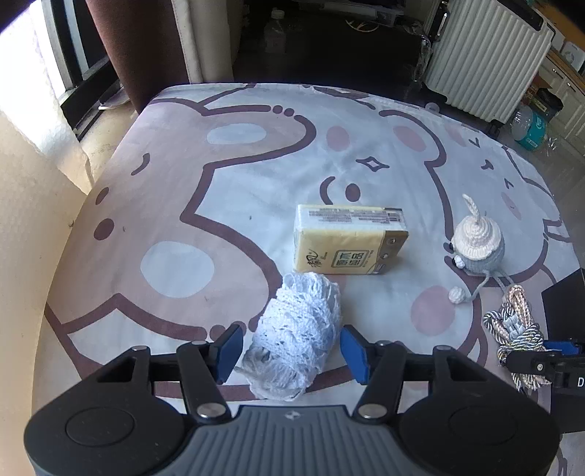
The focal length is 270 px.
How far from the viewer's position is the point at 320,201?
0.780 ft

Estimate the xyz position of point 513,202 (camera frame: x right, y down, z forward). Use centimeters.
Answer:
(31.7, -9.3, 28.6)

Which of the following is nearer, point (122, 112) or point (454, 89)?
point (122, 112)

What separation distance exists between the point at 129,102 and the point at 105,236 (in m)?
0.374

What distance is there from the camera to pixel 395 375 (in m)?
0.076

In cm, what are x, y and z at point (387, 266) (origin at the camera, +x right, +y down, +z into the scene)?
(7.2, -0.1, 19.8)

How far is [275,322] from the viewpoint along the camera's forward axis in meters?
0.153

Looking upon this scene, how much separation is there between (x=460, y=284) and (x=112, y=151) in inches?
19.36

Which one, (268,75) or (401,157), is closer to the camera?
(401,157)

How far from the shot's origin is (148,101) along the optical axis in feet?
1.050

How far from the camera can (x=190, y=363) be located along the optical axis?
0.276 ft

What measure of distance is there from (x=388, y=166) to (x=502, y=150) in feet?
0.925

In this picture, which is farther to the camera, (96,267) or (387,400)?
(96,267)

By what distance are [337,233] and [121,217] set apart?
197 mm

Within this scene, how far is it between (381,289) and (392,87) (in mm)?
648

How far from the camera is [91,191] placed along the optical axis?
0.787 ft

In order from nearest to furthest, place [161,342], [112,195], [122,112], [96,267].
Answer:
[161,342], [96,267], [112,195], [122,112]

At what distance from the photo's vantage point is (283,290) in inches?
6.57

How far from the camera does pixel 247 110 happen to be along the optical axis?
292 mm

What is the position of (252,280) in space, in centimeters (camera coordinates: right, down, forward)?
(-2.9, 0.9, 20.0)

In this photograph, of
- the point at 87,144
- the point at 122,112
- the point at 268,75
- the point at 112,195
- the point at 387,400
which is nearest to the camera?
the point at 387,400

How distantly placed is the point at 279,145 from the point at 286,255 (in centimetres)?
13.2

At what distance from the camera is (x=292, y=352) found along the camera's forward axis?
14.3 cm
